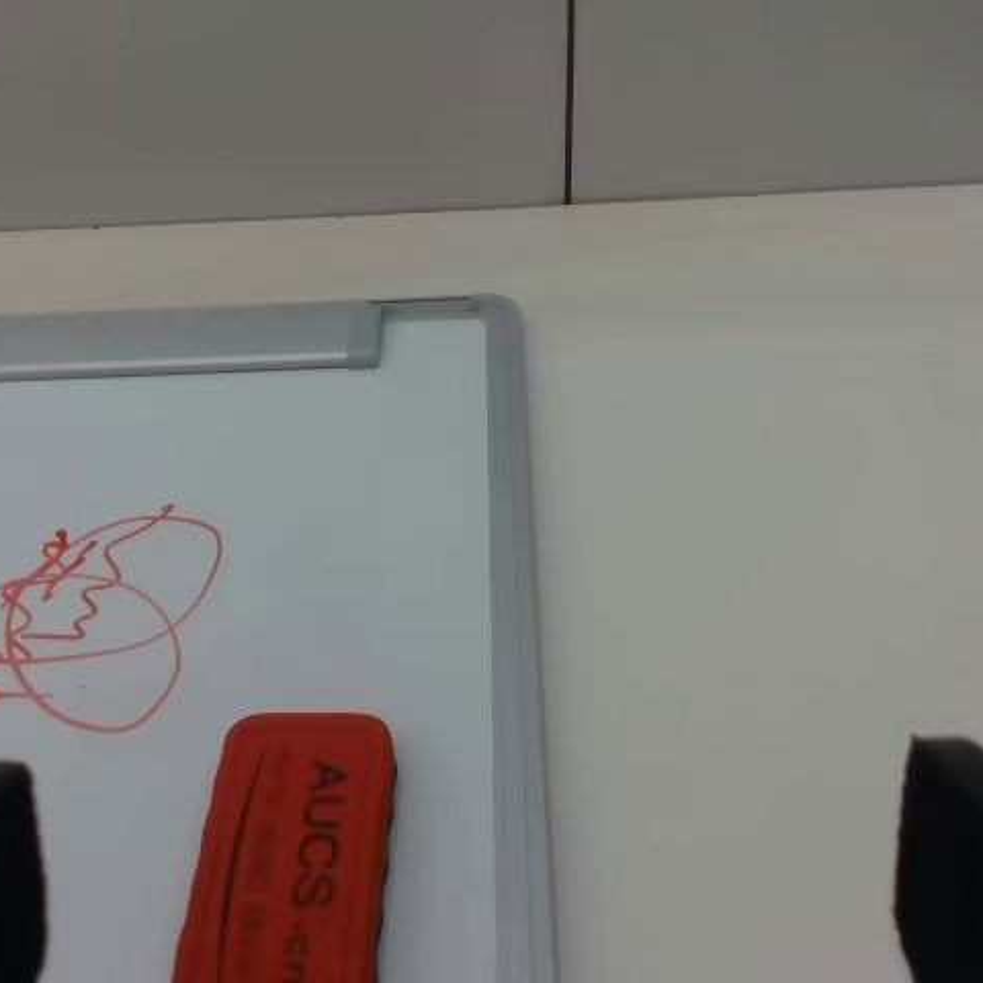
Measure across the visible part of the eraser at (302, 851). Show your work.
True size ≈ 5.8 cm
Opposite edges: (202, 841), (385, 860)
Apparent size = √((385 - 202)² + (860 - 841)²) = 184 px
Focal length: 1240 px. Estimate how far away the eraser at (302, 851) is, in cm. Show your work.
Depth = focal length · true size / apparent size = 1240 · 5.8 / 184 = 39.1 cm
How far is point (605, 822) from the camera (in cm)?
41.2
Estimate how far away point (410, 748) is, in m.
0.434
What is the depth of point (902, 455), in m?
0.519
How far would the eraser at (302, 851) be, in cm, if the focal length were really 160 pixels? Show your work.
Depth = focal length · true size / apparent size = 160 · 5.8 / 184 = 5.0 cm
